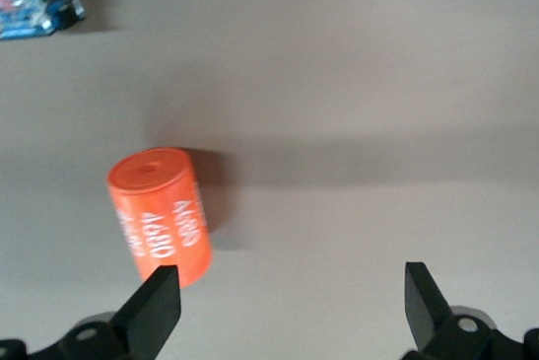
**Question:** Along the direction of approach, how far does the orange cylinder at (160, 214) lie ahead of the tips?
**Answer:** 5 centimeters

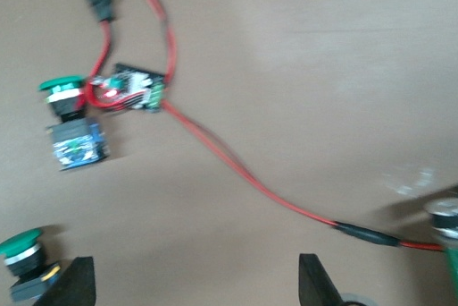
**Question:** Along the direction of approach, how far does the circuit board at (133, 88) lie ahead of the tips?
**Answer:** 15 centimeters

